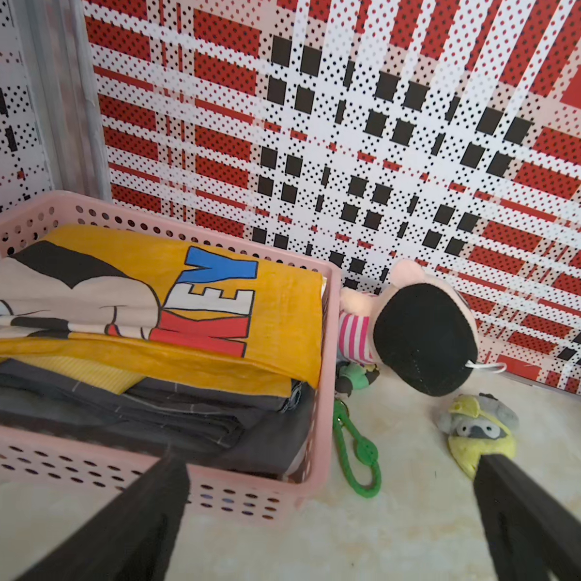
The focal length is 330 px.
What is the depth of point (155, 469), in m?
0.083
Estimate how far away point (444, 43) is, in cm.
31.1
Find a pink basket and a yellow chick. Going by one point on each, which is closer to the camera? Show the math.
Pink basket: at (23, 454), depth ≈ 20.6 cm
Yellow chick: at (478, 422), depth ≈ 31.8 cm
Comparison: 20.6 < 31.8
Closer: pink basket
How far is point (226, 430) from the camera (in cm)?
22.3
